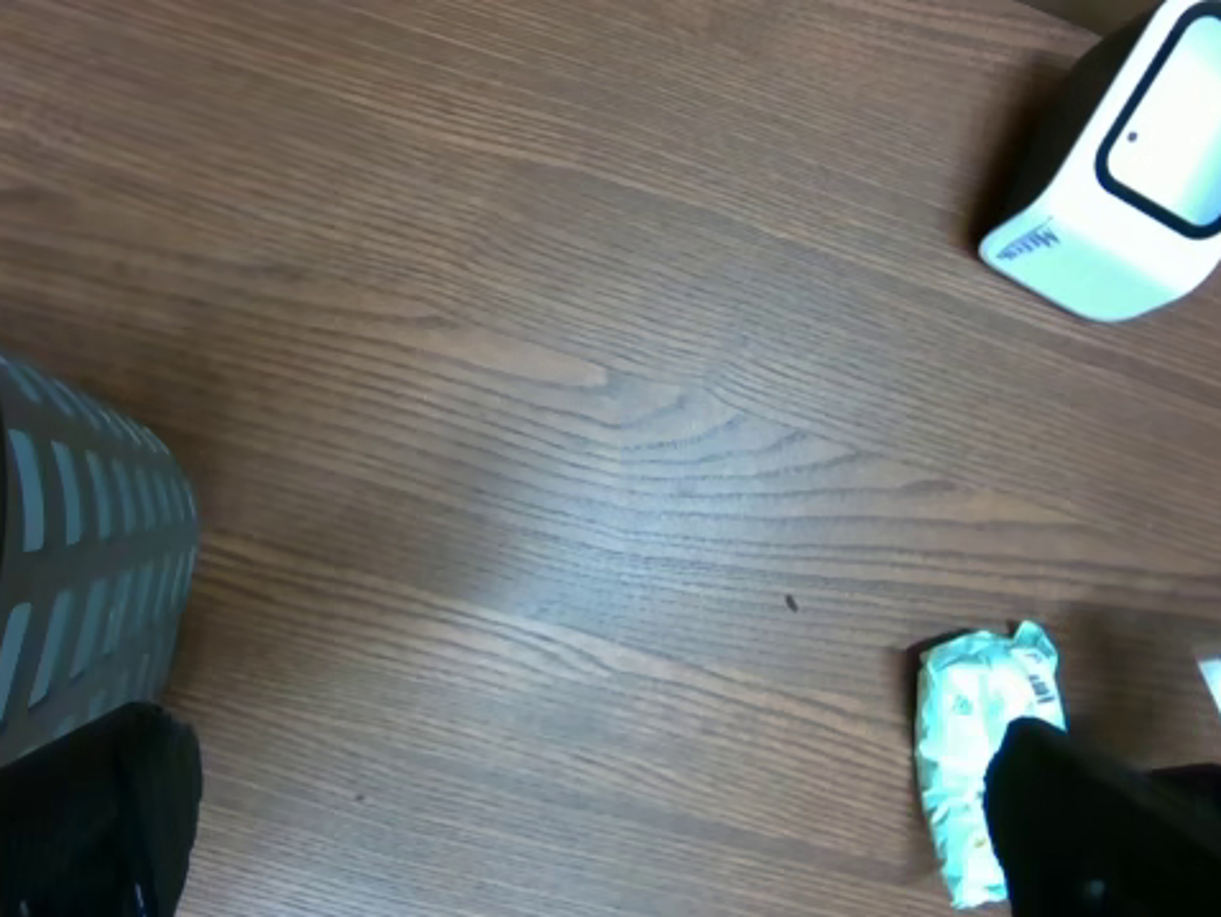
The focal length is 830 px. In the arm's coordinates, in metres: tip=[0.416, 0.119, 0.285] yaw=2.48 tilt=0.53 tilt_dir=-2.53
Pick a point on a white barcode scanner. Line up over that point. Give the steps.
White barcode scanner: pixel (1189, 100)
Going straight down, the gripper lands at: (474, 565)
Offset right in the image ~ 0.301 m
Offset up in the image ~ 0.205 m
Image right, in the arm's axes = (cos(yaw), sin(yaw)) = (cos(2.48), sin(2.48)) = (-0.789, 0.614)
Image up, in the arm's axes = (-sin(yaw), cos(yaw)) = (-0.614, -0.789)
Move = offset right * image right + offset up * image up = 0.301 * (-0.789, 0.614) + 0.205 * (-0.614, -0.789) = (-0.363, 0.023) m
New position = tip + move = (0.416, 0.119) + (-0.363, 0.023) = (0.053, 0.142) m
Distance to move = sqrt((-0.363)**2 + 0.023**2) = 0.364 m
Lined up already (within 0.02 m)? 0.364 >= 0.02, so no
